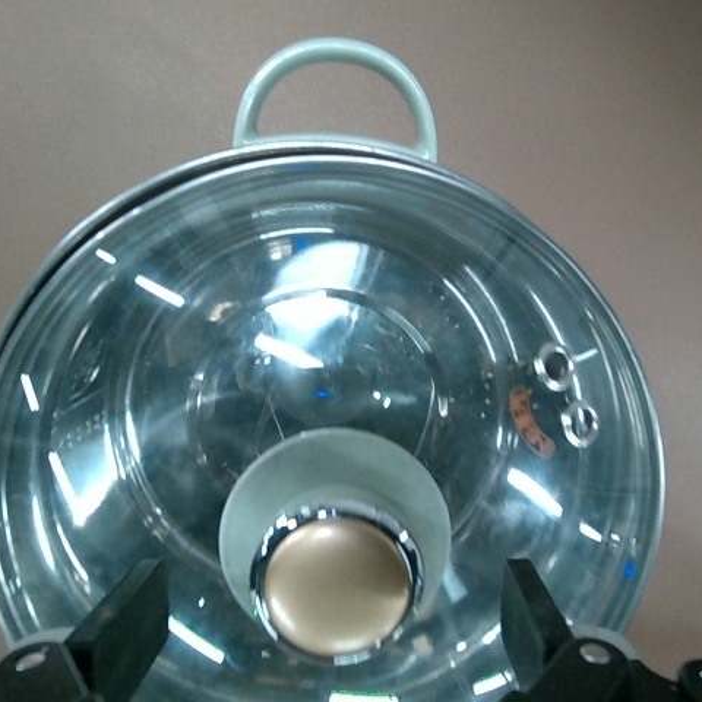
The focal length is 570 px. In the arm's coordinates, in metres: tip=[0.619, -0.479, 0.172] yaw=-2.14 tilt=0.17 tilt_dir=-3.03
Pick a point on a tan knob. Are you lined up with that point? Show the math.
Tan knob: at (338, 587)
Spot straight below the gripper: (336, 571)
Error right in the picture: about 0.000 m
Error up in the picture: about 0.011 m, ignoring height (the point only appears below the landing spot because of the viewpoint)
Picture right, in the arm's axes = (cos(yaw), sin(yaw)) = (cos(-2.14), sin(-2.14)) = (-0.539, -0.842)
Picture up, in the arm's axes = (-sin(yaw), cos(yaw)) = (0.842, -0.539)
Move = error right * picture right + error up * picture up = 0.000 * (-0.539, -0.842) + 0.011 * (0.842, -0.539) = (0.009, -0.006) m
Goal = tip + move = (0.619, -0.479) + (0.009, -0.006) = (0.628, -0.485) m
Distance to move = sqrt(0.009^2 + (-0.006)^2) = 0.011 m
Lined up (within 0.02 m)? 0.011 < 0.02, so yes
